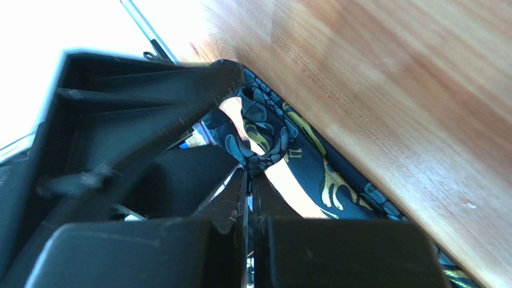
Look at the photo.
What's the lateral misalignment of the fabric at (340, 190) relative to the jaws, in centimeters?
4.6 to the right
